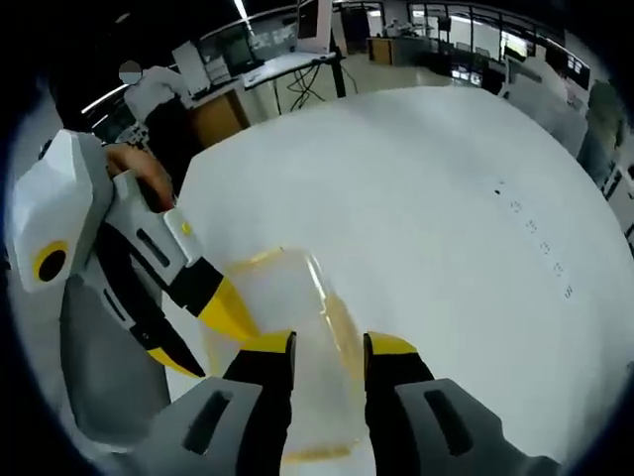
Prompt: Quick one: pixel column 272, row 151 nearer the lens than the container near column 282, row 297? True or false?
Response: False

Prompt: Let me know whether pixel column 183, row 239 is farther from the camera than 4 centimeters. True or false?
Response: True

